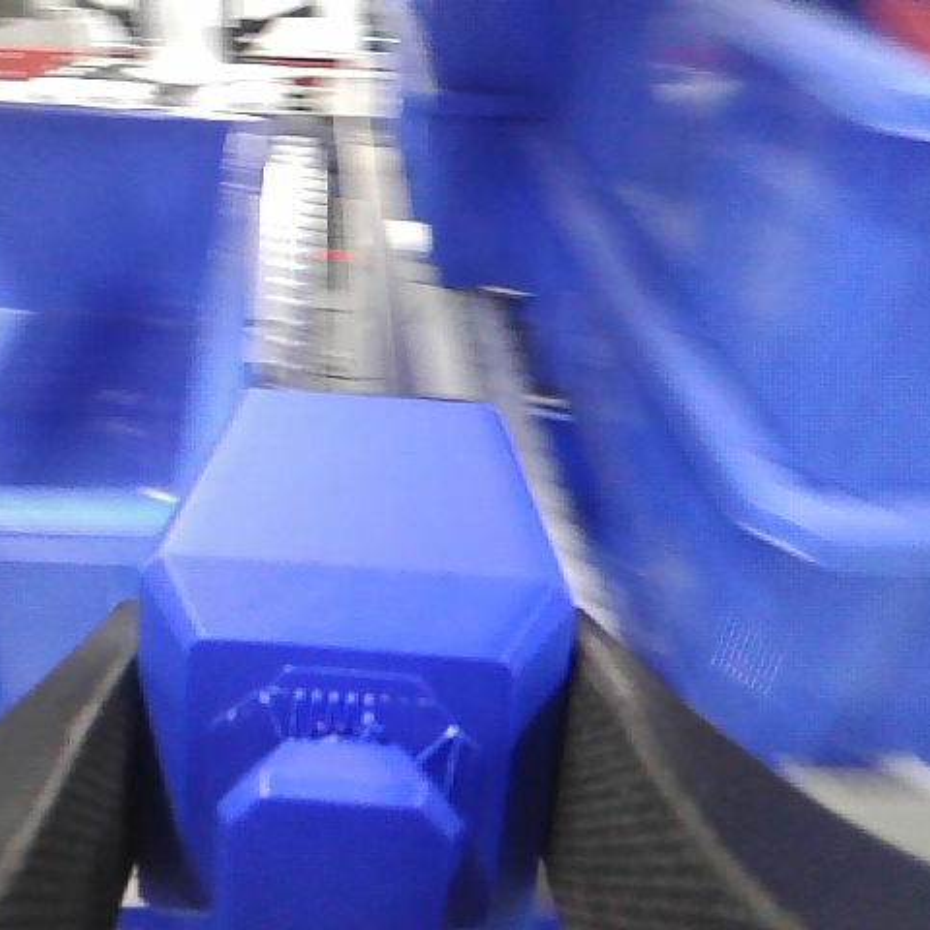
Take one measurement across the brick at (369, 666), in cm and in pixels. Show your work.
Actual size ≈ 4.5 cm
Edges: (140, 655), (568, 677)
Apparent size = √((568 − 140)² + (677 − 655)²) = 429 px
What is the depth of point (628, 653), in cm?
10.4
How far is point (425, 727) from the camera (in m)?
0.092
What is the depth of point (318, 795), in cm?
8.7
